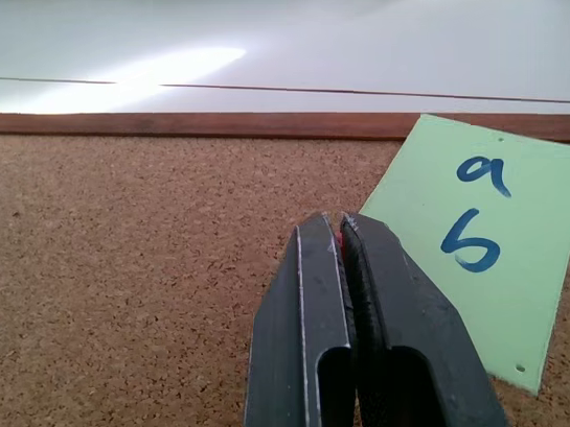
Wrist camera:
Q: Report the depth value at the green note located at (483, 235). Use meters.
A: Around 0.133 meters.
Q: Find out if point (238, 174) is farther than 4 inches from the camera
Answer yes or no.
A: yes
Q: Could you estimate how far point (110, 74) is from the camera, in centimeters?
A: About 29.7 centimeters from the camera.
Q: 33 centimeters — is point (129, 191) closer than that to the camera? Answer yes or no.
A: yes
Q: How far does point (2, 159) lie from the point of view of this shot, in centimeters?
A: It's about 20.8 centimeters away.
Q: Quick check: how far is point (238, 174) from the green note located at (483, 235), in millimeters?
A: 97 millimeters or so.
